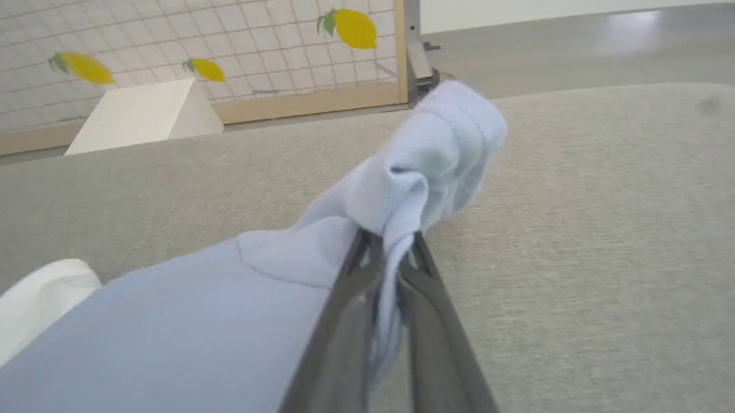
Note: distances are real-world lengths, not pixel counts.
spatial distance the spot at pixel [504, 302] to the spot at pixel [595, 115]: 189 millimetres
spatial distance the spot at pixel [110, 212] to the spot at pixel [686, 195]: 402 millimetres
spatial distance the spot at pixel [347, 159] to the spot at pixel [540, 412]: 194 millimetres
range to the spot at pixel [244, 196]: 252 millimetres
